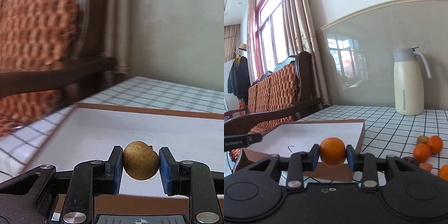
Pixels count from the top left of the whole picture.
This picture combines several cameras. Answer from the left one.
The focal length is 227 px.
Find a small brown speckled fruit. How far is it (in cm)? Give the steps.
Position in the image: (141, 160)
Endpoints: (141, 141), (141, 181)
Span in pixels = 181 - 141 = 40 px
Physical span ~ 2.4 cm
Distance = focal length * physical span / span in pixels = 227 * 2.4 / 40 = 13.6 cm
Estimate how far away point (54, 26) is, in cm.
67.8
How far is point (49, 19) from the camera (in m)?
0.689
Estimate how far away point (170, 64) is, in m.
0.772
